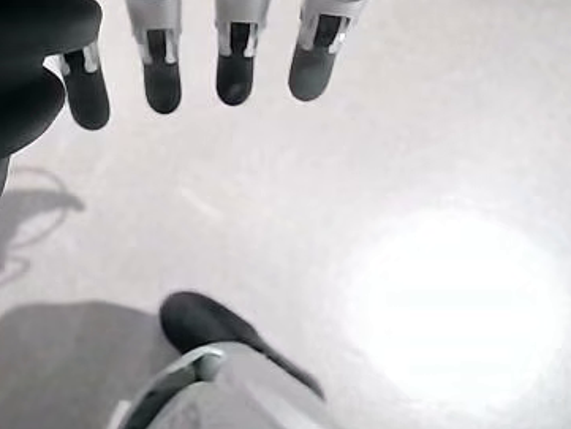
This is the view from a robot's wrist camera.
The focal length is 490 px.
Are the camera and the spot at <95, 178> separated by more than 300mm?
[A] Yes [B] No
[A]
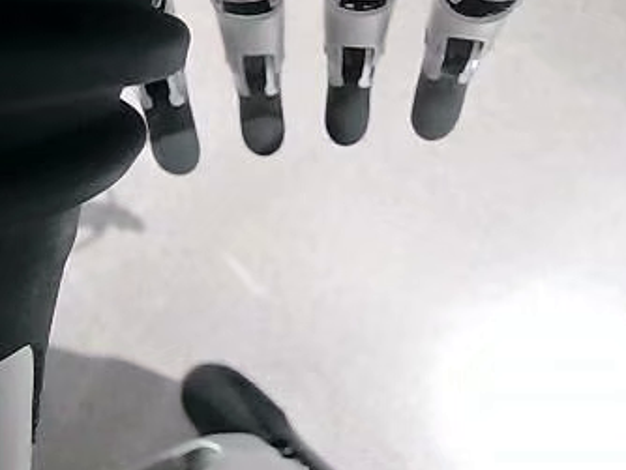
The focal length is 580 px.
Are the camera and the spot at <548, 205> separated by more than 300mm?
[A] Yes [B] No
[A]
